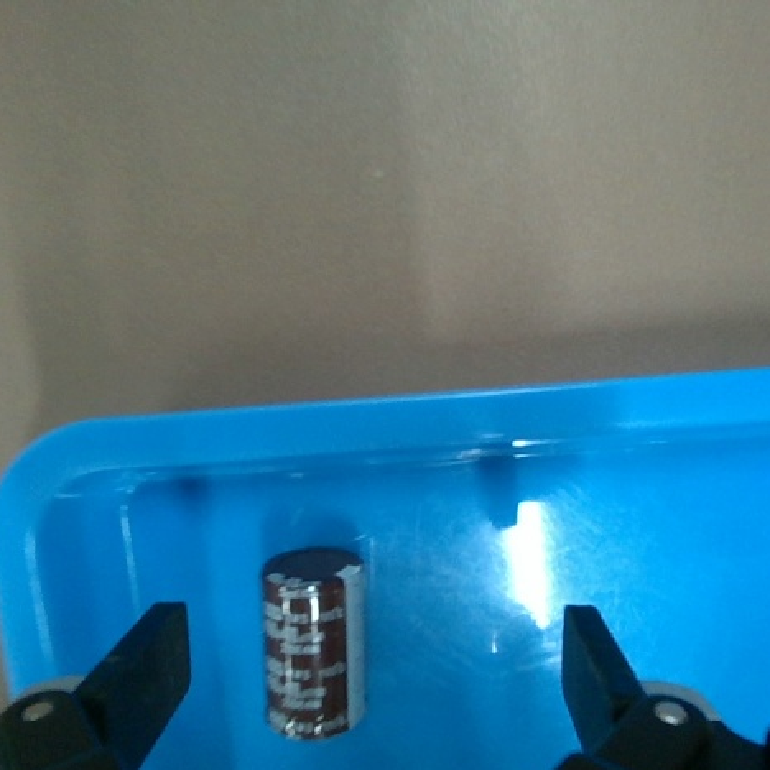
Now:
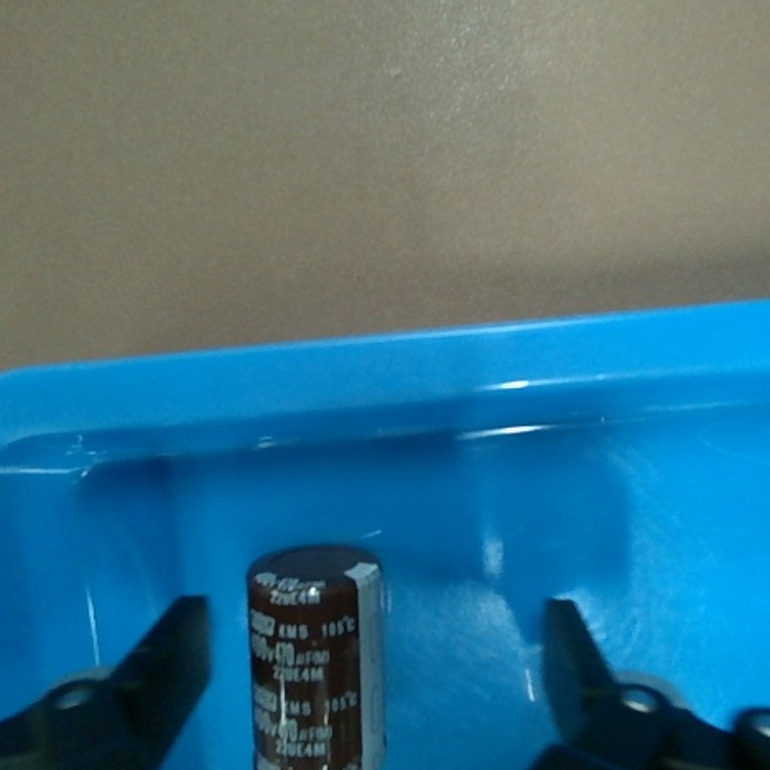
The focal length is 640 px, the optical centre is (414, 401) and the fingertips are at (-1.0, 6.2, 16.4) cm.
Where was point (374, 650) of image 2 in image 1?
[358, 631]
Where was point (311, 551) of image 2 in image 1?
[312, 554]
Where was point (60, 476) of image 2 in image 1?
[114, 493]
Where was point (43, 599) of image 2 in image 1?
[101, 585]
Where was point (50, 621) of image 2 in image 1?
[106, 601]
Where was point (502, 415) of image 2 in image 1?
[469, 449]
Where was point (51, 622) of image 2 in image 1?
[107, 602]
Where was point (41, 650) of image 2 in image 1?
[99, 622]
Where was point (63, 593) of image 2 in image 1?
[118, 580]
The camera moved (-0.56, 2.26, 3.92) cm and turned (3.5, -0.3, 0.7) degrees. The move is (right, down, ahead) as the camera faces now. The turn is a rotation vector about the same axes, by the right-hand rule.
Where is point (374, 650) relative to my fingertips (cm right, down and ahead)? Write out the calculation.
Match in image 1: (358, 631)
Lens distortion: small
Without the rotation = (358, 631) rotated by (-3.5, 0.3, -0.7) degrees = (363, 677)
Shift in y = 677 - 650 = 27 px
Pixels from centre = 677 - 401 = 276 px
Depth = (focal length × move down - pixels from centre × move ahead) / shift = (640 × 2.26 - 276 × 3.92) / 27 = (1446.4 - 1081.92) / 27 = 364.48 / 27 = 13.5 cm
Right of the camera = (x - centre x) × depth / focal length = (374 - 414) × 13.5 / 640 = -0.8 cm
Down from the camera = (y - centre y) × depth / focal length = (650 - 401) × 13.5 / 640 = 5.3 cm
From the fingertips = (right, down, depth) - fingertips = (-0.8, 5.3, 13.5) - (-1.0, 6.2, 16.4) = (0.2, -0.9, -2.9) cm
Between the fingers? maybe
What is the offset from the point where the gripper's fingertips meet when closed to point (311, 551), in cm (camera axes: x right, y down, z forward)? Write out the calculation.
Match in image 1: (312, 554)
Lens distortion: small
Without the rotation = (312, 554) rotated by (-3.5, 0.3, -0.7) degrees = (316, 597)
Shift in y = 597 - 551 = 46 px
Pixels from centre = 597 - 401 = 196 px
Depth = (focal length × move down - pixels from centre × move ahead) / shift = (640 × 2.26 - 196 × 3.92) / 46 = (1446.4 - 768.32) / 46 = 678.08 / 46 = 14.7 cm
Right of the camera = (x - centre x) × depth / focal length = (311 - 414) × 14.7 / 640 = -2.4 cm
Down from the camera = (y - centre y) × depth / focal length = (551 - 401) × 14.7 / 640 = 3.4 cm
From the fingertips = (right, down, depth) - fingertips = (-2.4, 3.4, 14.7) - (-1.0, 6.2, 16.4) = (-1.4, -2.8, -1.7) cm
Between the fingers? no
